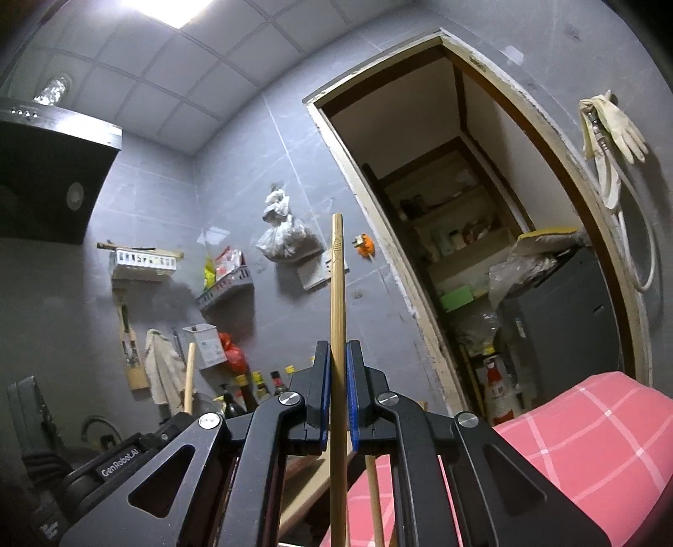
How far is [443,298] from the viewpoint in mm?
1714

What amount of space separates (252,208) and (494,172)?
170.5 centimetres

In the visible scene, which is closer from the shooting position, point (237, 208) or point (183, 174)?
point (237, 208)

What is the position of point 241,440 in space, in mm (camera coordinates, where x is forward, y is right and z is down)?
(62, -27, 47)

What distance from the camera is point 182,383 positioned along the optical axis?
2.287 feet

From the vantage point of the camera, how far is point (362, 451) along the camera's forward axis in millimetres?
68

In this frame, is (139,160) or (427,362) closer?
(427,362)

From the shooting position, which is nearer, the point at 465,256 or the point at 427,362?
the point at 427,362

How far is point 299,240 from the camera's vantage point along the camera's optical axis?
2.629 feet

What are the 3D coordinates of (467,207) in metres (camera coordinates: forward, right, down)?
(1.800, 1.060, -0.586)

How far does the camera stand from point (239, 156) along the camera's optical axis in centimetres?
108.0

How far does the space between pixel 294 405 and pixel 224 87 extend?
4.828 ft

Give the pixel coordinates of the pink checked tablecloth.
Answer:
(581, 434)

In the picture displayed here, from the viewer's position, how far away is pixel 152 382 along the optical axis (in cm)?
61.9

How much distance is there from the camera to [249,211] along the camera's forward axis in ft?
3.324

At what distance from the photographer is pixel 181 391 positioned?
67.3 cm

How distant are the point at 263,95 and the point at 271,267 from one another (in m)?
0.942

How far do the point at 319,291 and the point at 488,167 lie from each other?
168.0 centimetres

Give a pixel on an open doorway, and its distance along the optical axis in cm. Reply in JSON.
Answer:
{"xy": [475, 253], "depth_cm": 177.6}
